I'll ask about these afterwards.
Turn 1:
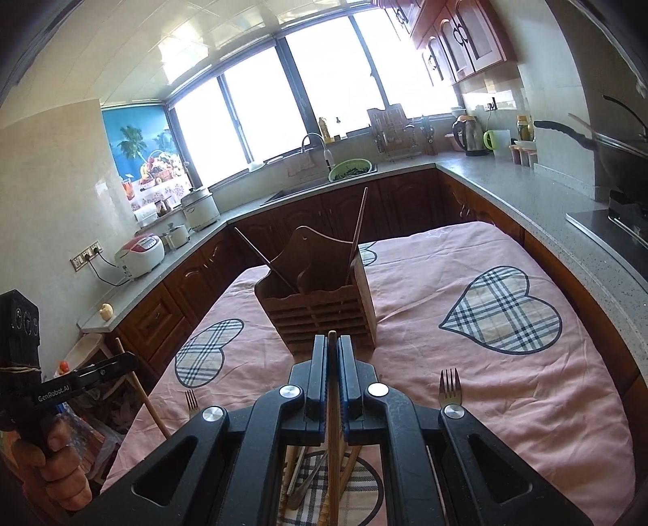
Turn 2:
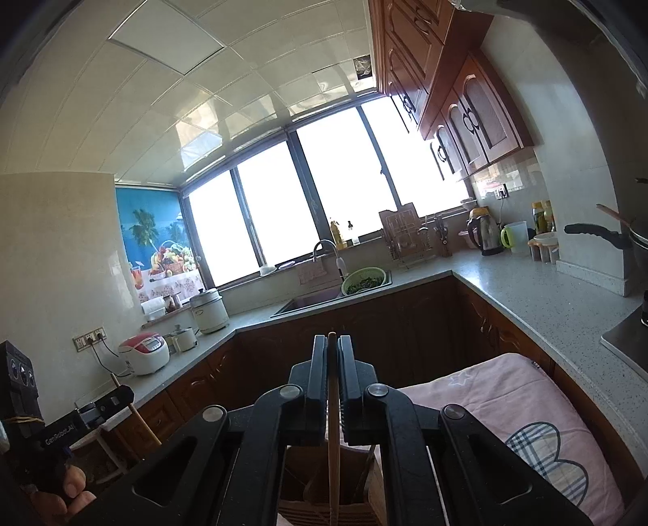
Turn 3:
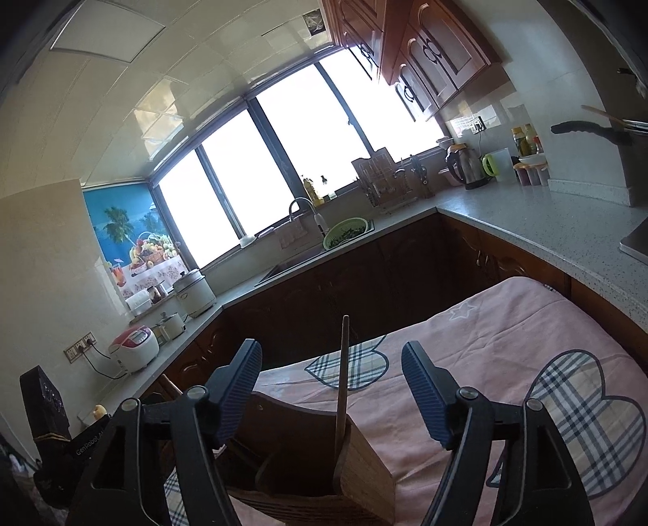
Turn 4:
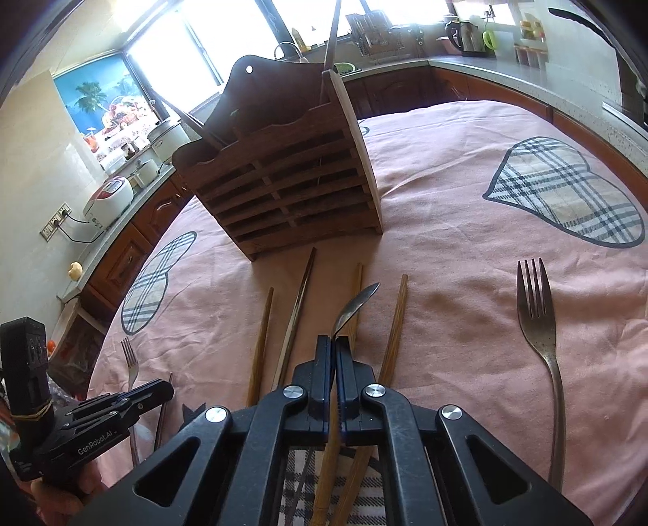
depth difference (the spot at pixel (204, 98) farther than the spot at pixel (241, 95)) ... 5 ft
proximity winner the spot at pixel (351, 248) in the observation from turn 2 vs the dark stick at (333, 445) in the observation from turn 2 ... the dark stick at (333, 445) in the observation from turn 2
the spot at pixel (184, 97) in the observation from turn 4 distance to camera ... 5 ft
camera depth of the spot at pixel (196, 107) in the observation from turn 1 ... 6 ft
